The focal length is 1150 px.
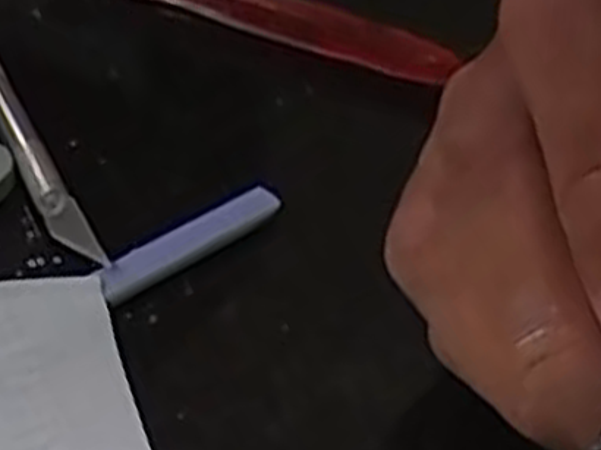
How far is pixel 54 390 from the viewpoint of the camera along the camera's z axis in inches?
8.23

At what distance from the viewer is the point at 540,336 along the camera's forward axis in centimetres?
14.1

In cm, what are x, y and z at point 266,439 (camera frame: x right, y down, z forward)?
(-0.6, 3.9, 20.8)

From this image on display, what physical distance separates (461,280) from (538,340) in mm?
18

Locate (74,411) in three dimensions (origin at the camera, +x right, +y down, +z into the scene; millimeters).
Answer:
(-41, 34, 207)

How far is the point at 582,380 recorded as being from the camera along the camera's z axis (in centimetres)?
13.8

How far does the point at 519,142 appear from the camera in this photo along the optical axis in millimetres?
145

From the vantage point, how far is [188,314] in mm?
229

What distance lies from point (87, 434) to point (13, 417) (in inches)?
0.53

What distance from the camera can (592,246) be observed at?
133 millimetres

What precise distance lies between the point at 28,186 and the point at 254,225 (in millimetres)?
51

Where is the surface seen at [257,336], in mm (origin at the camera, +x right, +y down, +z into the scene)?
(-9, 22, 227)

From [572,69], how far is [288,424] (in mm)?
99

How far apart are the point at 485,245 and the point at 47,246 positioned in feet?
0.40

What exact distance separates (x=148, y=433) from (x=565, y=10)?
10.9 centimetres

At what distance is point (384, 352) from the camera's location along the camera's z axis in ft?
0.73

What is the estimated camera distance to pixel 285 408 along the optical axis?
0.21m

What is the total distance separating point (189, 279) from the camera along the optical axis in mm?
236
